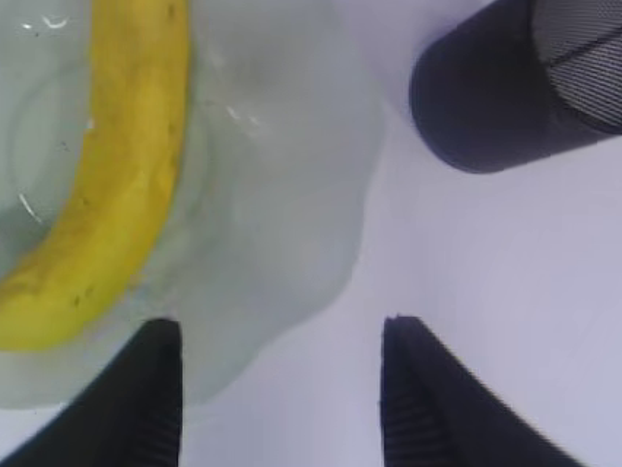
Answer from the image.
The distance between the lens and the plate at (285, 162) is 31.4 centimetres.
Pixel (592, 62) appears at a camera distance of 32.8 centimetres.
From where the picture was taken, pixel (231, 10) is about 30.5 centimetres away.
In this photo, of pixel (38, 453) and pixel (519, 47), the one closer to the camera is pixel (38, 453).
The distance between the lens and pixel (16, 45) is 29.6 centimetres.
The camera depth at pixel (270, 288) is 33.3 centimetres.
